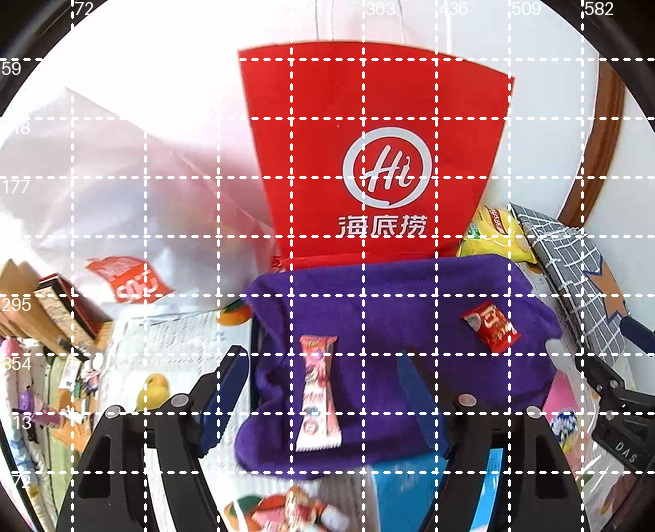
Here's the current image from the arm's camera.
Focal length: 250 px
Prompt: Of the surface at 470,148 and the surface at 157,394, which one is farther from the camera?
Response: The surface at 157,394

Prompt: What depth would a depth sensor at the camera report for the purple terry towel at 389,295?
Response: 297 mm

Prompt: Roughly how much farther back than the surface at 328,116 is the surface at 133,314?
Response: 96 mm

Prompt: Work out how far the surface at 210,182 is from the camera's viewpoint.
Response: 241 mm

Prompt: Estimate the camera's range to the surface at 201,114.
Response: 228 mm

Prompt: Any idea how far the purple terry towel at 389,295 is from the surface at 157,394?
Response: 306 mm

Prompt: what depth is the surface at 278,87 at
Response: 136 mm

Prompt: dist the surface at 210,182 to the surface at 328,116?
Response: 152 mm

